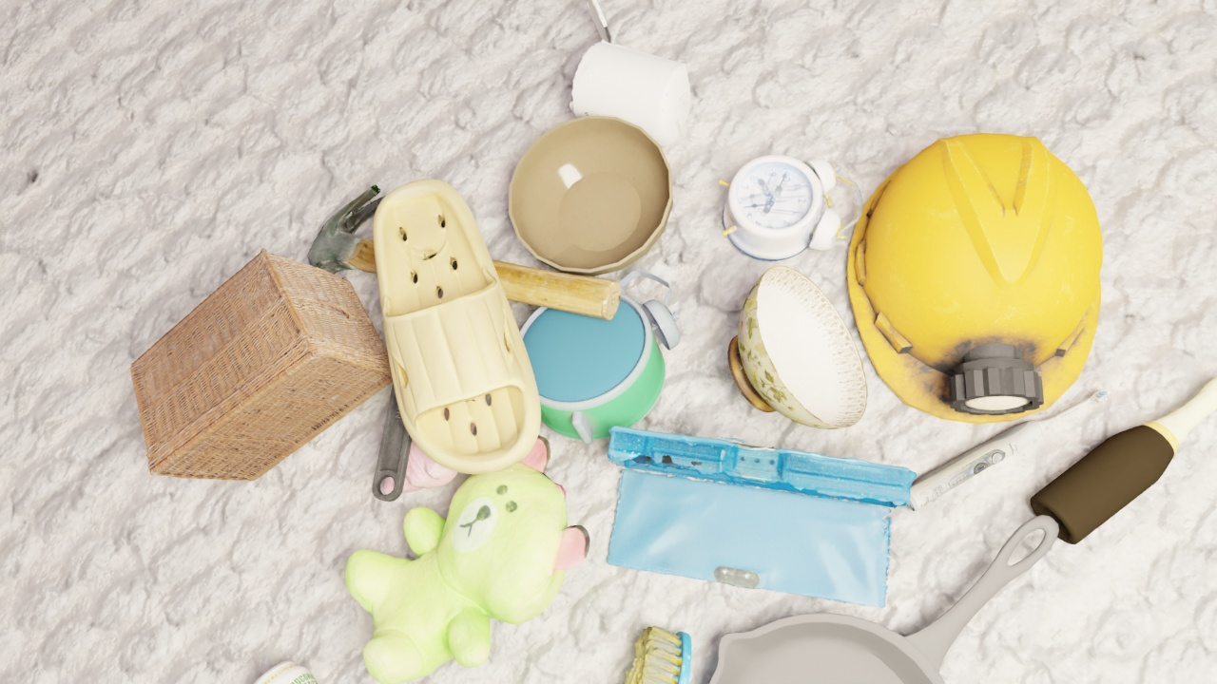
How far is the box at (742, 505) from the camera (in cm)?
68.5
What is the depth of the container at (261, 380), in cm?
75.2
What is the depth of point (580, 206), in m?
0.782
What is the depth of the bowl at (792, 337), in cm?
71.6
